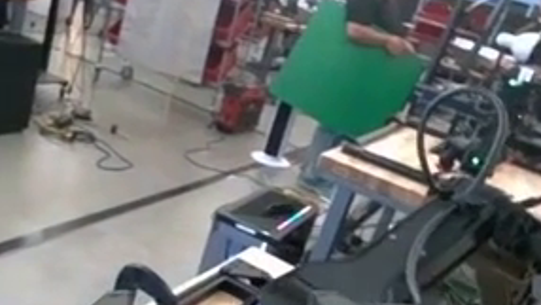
d(the surface at 25,25, the surface at 246,25): 6.0 ft
measured depth of the surface at 246,25: 17.7 ft
Euclidean distance the surface at 254,127 to the surface at 144,201: 8.0 ft
the surface at 144,201 depth: 11.5 ft
